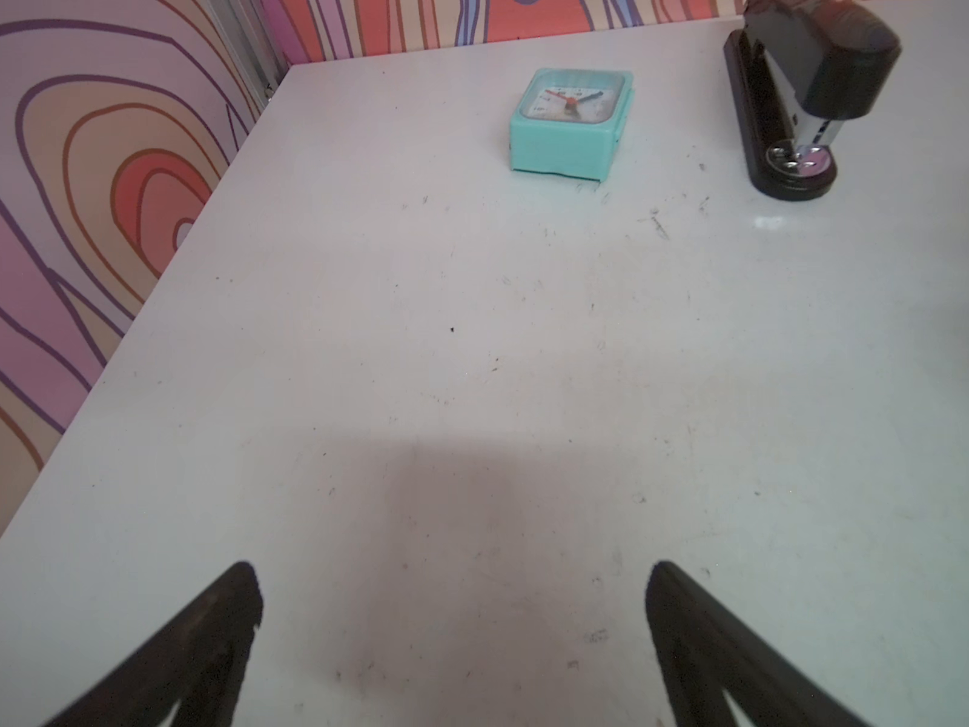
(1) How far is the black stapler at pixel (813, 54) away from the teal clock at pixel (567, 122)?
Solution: Approximately 107 mm.
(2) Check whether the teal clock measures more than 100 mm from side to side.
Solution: no
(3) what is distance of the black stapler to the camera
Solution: It's 182 mm away.
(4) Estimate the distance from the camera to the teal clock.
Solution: It's 224 mm away.
